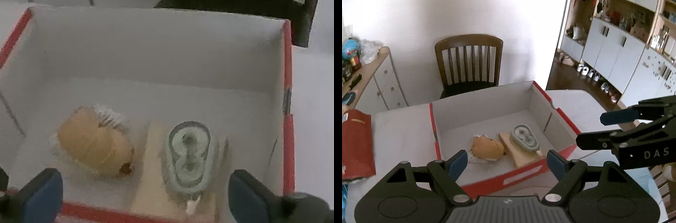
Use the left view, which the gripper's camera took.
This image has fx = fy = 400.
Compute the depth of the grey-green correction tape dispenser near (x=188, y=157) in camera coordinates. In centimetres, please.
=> Its depth is about 35.5 cm.
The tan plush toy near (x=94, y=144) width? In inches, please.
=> Close to 3.0 in.
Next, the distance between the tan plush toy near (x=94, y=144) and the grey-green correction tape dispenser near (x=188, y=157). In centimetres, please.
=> I get 8.6 cm.
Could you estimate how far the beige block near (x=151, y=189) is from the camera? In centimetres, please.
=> 35.6 cm from the camera.
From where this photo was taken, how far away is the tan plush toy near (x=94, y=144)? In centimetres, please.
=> About 36.1 cm from the camera.
